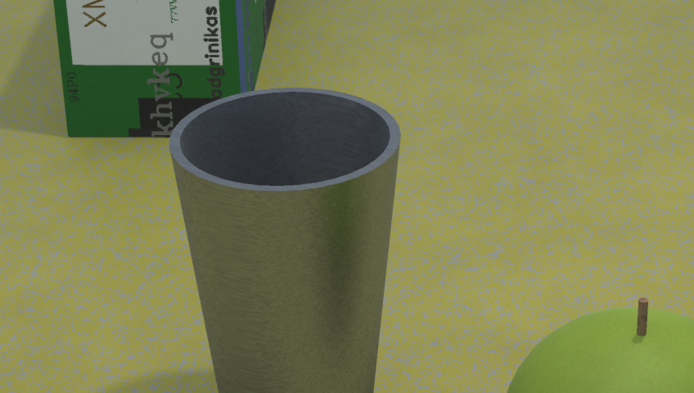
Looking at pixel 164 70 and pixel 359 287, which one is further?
pixel 164 70

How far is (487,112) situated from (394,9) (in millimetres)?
117

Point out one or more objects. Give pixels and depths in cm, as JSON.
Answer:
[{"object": "cup", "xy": [291, 241], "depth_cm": 50.8}]

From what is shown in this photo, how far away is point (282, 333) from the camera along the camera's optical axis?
0.53m

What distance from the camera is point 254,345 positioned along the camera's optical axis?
531 millimetres

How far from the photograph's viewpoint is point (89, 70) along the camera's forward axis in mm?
725

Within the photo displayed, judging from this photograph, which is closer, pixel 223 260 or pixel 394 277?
pixel 223 260

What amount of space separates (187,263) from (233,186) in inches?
6.04

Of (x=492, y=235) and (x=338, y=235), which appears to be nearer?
(x=338, y=235)

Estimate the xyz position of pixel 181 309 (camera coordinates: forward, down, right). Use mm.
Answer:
(623, 38, -56)

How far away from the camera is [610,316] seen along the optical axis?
490mm

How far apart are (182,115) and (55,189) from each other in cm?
6.3

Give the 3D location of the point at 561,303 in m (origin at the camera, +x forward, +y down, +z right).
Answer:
(0.621, 0.036, 0.072)

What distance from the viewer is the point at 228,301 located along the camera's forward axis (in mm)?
526

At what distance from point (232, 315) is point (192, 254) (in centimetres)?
2.2

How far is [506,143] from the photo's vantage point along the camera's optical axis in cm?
72.6

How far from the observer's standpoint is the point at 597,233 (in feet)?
2.17

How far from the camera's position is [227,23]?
0.71m
